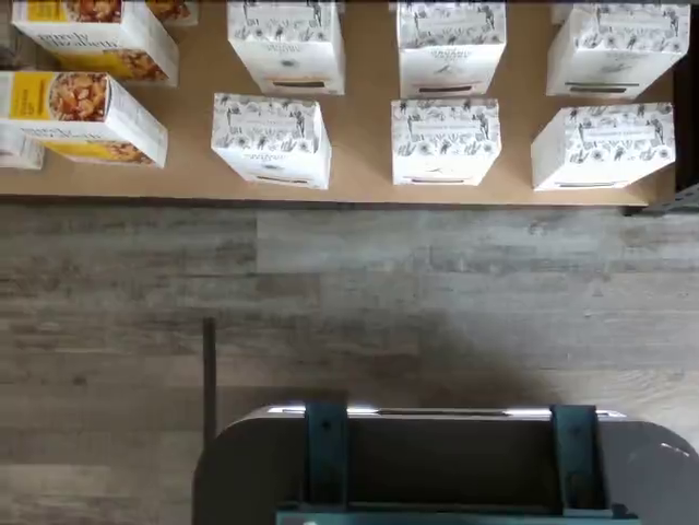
Input: Determine whether point (668, 478) is located at a distance greater than 36 centimeters from the camera. (Y/N)
Output: Y
Input: I want the depth gap: how far behind point (422, 51) is point (553, 300)? Round it. Reply in plain English.
Output: The additional distance from the camera to point (553, 300), beyond point (422, 51), is 20 centimeters.
Input: I'd like to know how much farther point (28, 491) is than point (583, 128) from where the camera is. Round it. Reply in plain English.
Output: The extra depth of point (28, 491) over point (583, 128) is 26 centimeters.
Input: Estimate the real-world distance between point (668, 478) and point (537, 213). Round it. Reply in plain English.
Output: Measured in 3D, the distance from point (668, 478) to point (537, 213) is 45 centimeters.
Input: What depth does the camera see point (139, 365) at? Round it. Reply in plain English.
Output: The distance between the lens and point (139, 365) is 100 centimeters.
Input: What's the distance to point (537, 213) from the camera position? Round it. Reply in plain English.
Output: Along the camera's viewing axis, point (537, 213) is 98 centimeters out.
